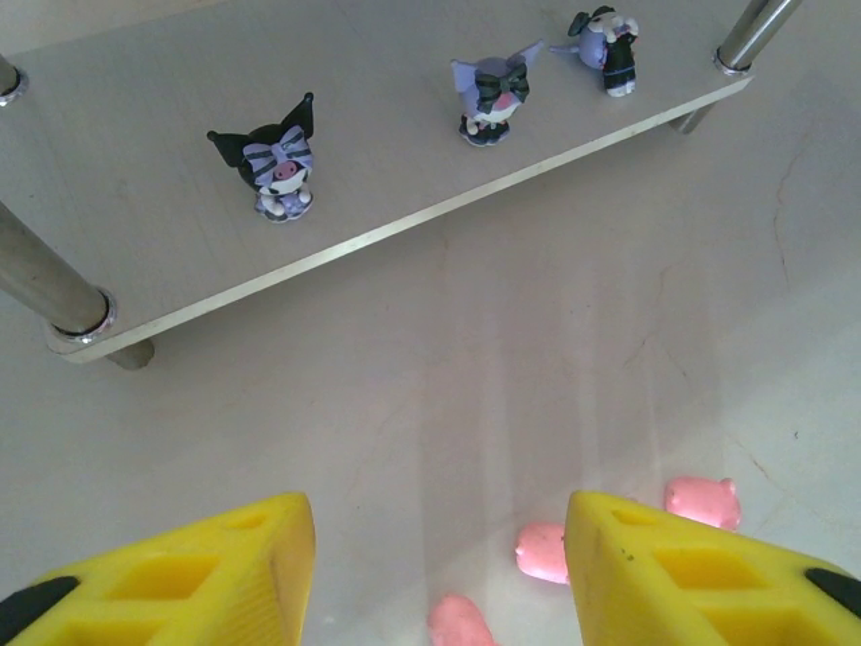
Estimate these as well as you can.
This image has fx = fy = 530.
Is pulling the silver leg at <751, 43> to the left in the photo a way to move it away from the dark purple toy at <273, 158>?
No
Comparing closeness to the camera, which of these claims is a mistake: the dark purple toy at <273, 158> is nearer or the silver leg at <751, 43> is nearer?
The silver leg is nearer
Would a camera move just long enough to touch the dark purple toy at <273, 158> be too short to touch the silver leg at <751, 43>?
Yes
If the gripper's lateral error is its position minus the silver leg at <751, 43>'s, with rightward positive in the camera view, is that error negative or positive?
Negative
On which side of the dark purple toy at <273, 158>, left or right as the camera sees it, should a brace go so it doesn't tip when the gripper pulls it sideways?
Right
